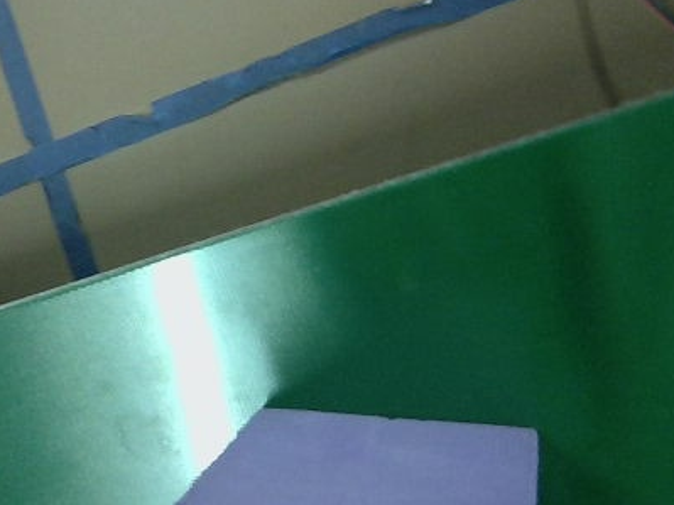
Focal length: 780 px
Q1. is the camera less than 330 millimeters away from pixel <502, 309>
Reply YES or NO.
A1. YES

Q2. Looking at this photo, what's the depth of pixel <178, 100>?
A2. 240 millimeters

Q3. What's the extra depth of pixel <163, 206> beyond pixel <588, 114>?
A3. 33 millimeters

